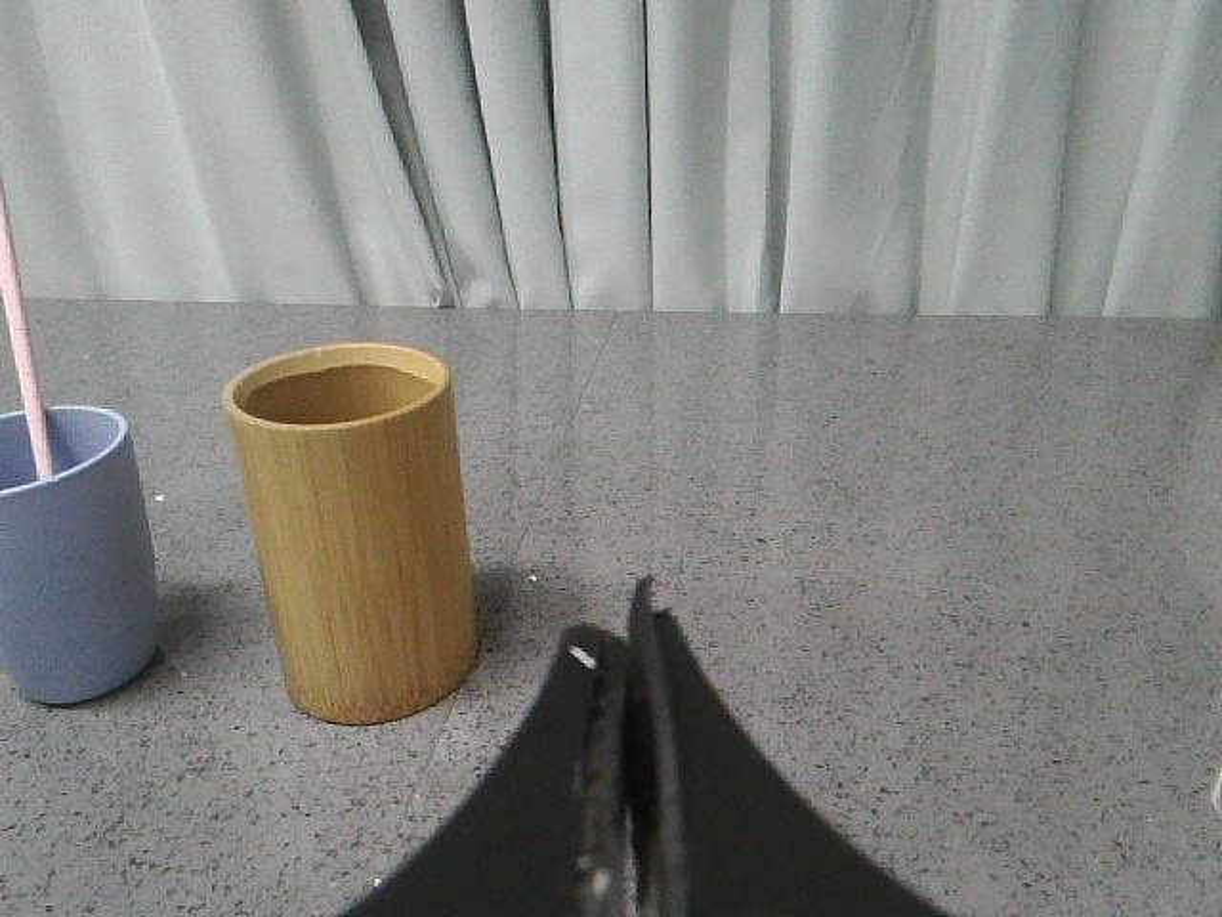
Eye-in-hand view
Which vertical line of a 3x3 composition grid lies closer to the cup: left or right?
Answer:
left
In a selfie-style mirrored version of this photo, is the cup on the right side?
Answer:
yes
